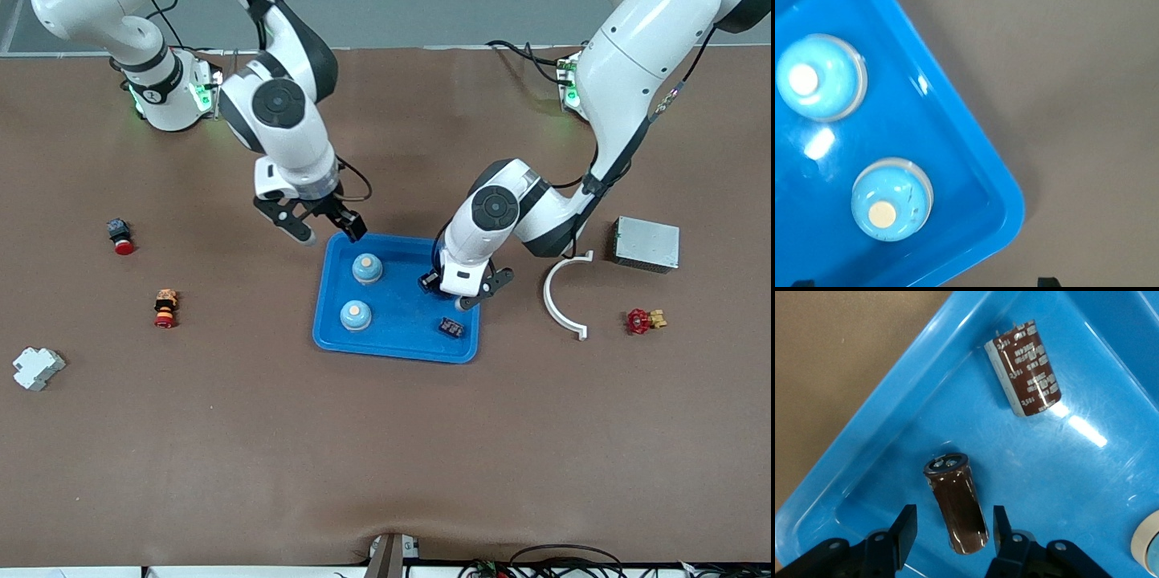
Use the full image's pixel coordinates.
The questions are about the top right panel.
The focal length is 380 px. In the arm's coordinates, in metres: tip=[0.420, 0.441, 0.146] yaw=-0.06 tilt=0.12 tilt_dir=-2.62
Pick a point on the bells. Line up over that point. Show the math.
Bells: at (892, 200)
Where the gripper would land: (954, 189)
Gap right in the image: about -0.041 m
Gap up in the image: about 0.002 m
Image right, in the arm's axes = (cos(yaw), sin(yaw)) = (cos(-0.06), sin(-0.06)) = (0.998, -0.060)
Image up, in the arm's axes = (-sin(yaw), cos(yaw)) = (0.060, 0.998)
Move = gap right * image right + gap up * image up = -0.041 * (0.998, -0.060) + 0.002 * (0.060, 0.998) = (-0.041, 0.004) m
Goal = tip + move = (0.420, 0.441) + (-0.041, 0.004) = (0.379, 0.445) m
Length of the move = sqrt((-0.041)^2 + 0.004^2) = 0.041 m
Lined up before moving (within 0.02 m)? 0.041 >= 0.02, so no
